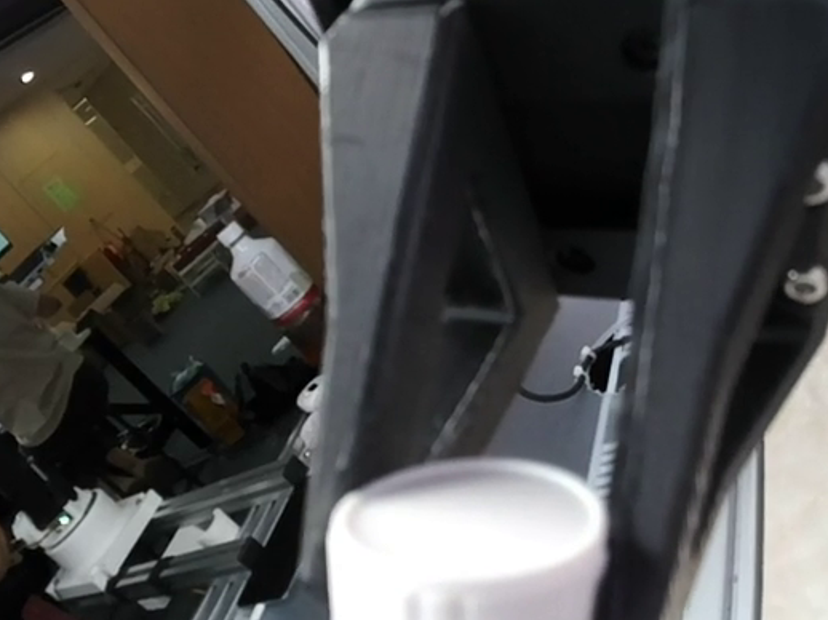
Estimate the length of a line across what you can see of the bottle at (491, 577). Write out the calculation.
Real size ≈ 2.7 cm
Edges: (328, 577), (600, 577)
Size in the image = 600 - 328 = 272 px
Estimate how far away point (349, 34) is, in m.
0.11
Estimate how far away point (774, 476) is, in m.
0.47
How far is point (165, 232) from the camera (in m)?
4.44
